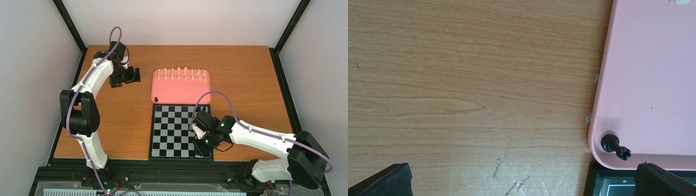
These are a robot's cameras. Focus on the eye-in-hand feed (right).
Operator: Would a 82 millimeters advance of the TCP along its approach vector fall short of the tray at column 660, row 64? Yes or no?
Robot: yes
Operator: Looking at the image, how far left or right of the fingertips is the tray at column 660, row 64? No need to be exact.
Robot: right by 130 millimeters
